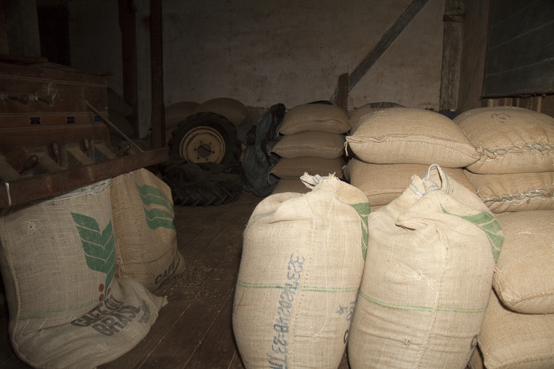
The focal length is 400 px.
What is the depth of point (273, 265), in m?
1.545
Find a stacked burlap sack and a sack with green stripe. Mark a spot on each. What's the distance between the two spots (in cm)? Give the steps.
Stacked burlap sack: at (402, 149), depth ~ 213.2 cm
Sack with green stripe: at (144, 229), depth ~ 219.1 cm
Difference in the image plane ~ 144.3 cm
Depth difference = 219.1 - 213.2 = 5.9 cm
Straight-line distance = sqrt(difference in the image plane**2 + depth difference**2) = sqrt(144.3**2 + 5.9**2) = 144.4 cm
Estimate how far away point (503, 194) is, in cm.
198.5
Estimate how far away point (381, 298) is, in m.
1.506
